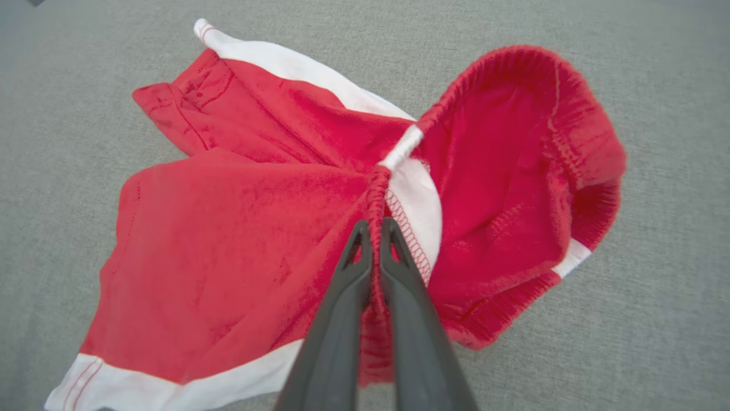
Give me the direct distance from pixel (374,63) to pixel (136,177). I need it in cm. Just the number.
19.1
How far are pixel (116,392) and pixel (345,144) from each other (cm)? Just the number.
20.1
At what distance from the camera does pixel (433,96) appear (cm)? Just the number.
19.6
farther from camera: pixel (116,392) than pixel (136,177)?
No.
At what distance from the camera does pixel (374,63) appear (cm)? Just the number.
21.3
Tell me how far into the scene pixel (215,210) sits, measured from the camera. I need it in cm. Just the number.
15.9
Give me the range from the camera to pixel (345,144). I need it in cm. Just the number.
18.0
Depth estimate for pixel (122,348), please. I need it in cm. Just the number.
16.3
